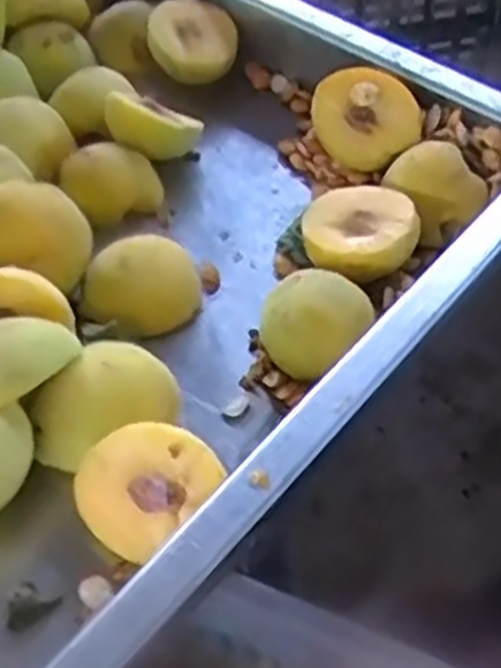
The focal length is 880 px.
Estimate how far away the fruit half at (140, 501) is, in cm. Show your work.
Edges: (195, 435), (94, 537)
Physical span ≈ 6.1 cm
Span in the image = sqrt((195 - 94)^2 + (537 - 435)^2) = 144 px
Distance from the camera = focal length * physical span / span in the image = 880 * 6.1 / 144 = 37.3 cm
